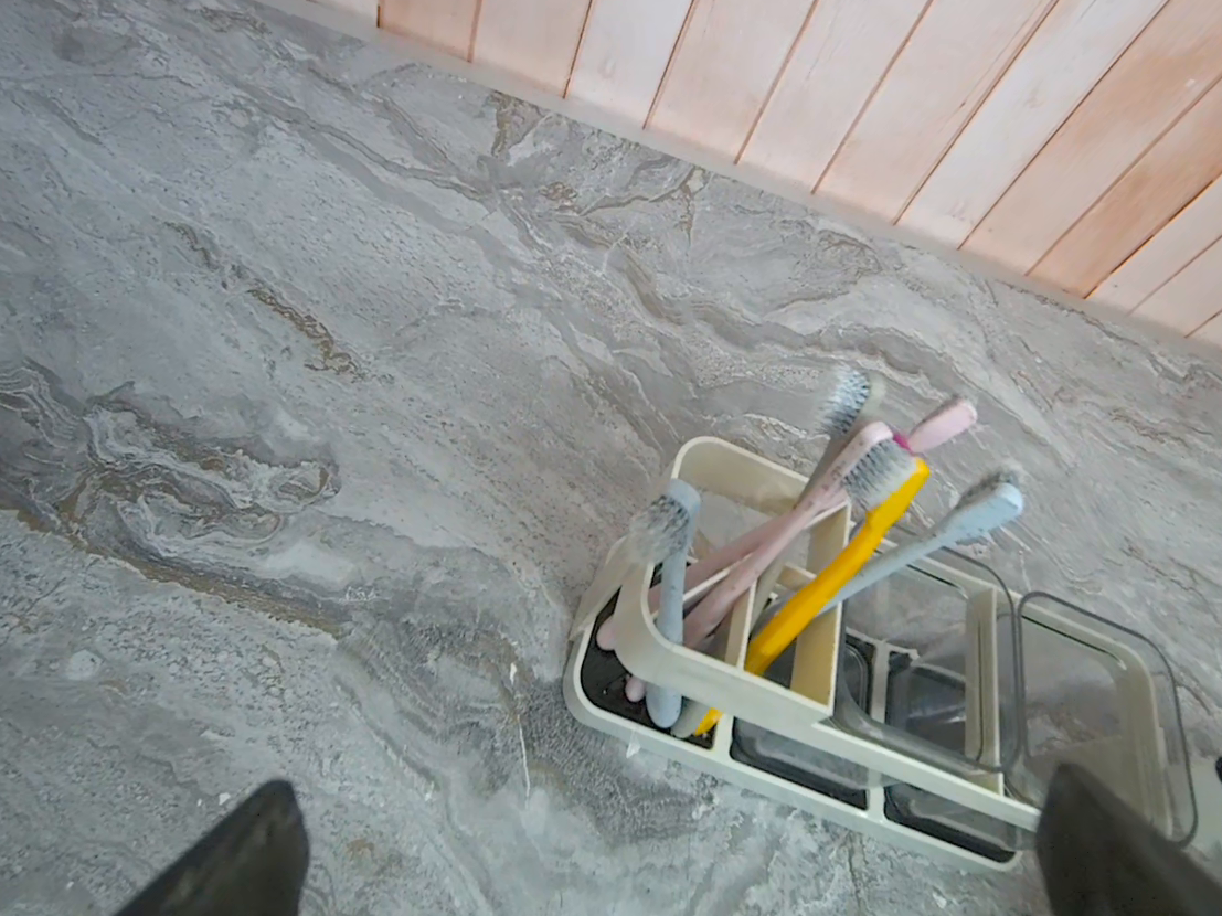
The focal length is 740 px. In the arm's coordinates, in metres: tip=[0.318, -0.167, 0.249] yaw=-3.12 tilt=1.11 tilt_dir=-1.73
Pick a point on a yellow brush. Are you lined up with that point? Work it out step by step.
Yellow brush: pixel (819, 593)
Where the gripper would land if lowered straight down: (450, 890)
Gap right in the image ≈ 0.082 m
Gap up in the image ≈ 0.068 m
Image right, in the arm's axes = (cos(yaw), sin(yaw)) = (cos(-3.12), sin(-3.12)) = (-1.000, -0.022)
Image up, in the arm's axes = (-sin(yaw), cos(yaw)) = (0.022, -1.000)
Move = gap right × image right + gap up × image up = 0.082 × (-1.000, -0.022) + 0.068 × (0.022, -1.000) = (-0.081, -0.070) m
Goal = tip + move = (0.318, -0.167) + (-0.081, -0.070) = (0.237, -0.237) m
Length of the move = √((-0.081)² + (-0.070)²) = 0.107 m
Lined up (within 0.02 m)? 0.107 ≥ 0.02, so no
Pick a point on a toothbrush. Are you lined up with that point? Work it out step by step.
Toothbrush: pixel (658, 542)
Where the gripper would land if lowered straight down: (450, 890)
Gap right in the image ≈ 0.036 m
Gap up in the image ≈ 0.084 m
Image right, in the arm's axes = (cos(yaw), sin(yaw)) = (cos(-3.12), sin(-3.12)) = (-1.000, -0.022)
Image up, in the arm's axes = (-sin(yaw), cos(yaw)) = (0.022, -1.000)
Move = gap right × image right + gap up × image up = 0.036 × (-1.000, -0.022) + 0.084 × (0.022, -1.000) = (-0.034, -0.085) m
Goal = tip + move = (0.318, -0.167) + (-0.034, -0.085) = (0.284, -0.252) m
Length of the move = √((-0.034)² + (-0.085)²) = 0.092 m
Lined up (within 0.02 m)? 0.092 ≥ 0.02, so no
